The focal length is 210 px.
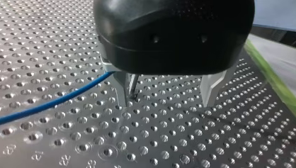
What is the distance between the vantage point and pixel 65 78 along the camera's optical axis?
247 mm

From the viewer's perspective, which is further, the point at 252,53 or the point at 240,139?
the point at 252,53

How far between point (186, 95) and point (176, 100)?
0.075 ft

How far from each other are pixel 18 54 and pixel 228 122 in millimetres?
267

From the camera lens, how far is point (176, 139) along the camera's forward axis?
214 mm

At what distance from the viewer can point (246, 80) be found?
388 mm

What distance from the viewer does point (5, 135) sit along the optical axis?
16.7 cm

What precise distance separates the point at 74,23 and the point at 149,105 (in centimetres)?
23.1

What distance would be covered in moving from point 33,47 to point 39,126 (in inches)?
5.50

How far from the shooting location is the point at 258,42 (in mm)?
658

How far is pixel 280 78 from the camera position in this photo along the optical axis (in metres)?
0.455

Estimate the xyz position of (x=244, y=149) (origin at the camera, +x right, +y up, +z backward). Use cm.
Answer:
(10.5, -7.1, -23.2)

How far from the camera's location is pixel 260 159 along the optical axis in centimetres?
22.4

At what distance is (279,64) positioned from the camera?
540 mm

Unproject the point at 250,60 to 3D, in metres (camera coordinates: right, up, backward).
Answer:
(0.233, 0.053, -0.488)

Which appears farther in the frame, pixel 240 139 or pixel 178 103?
pixel 178 103

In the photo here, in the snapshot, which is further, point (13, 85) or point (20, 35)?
point (20, 35)
